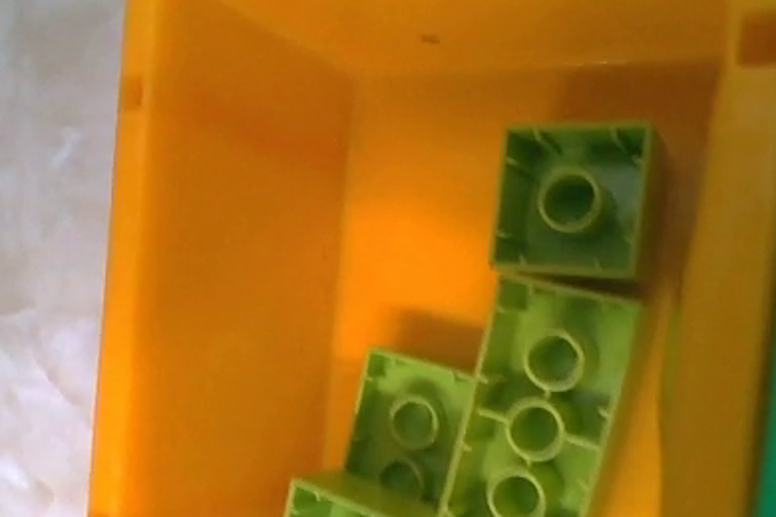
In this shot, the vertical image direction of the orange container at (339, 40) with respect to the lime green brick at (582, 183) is up.
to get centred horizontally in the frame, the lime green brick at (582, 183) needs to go left.
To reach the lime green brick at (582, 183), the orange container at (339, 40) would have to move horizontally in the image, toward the right.
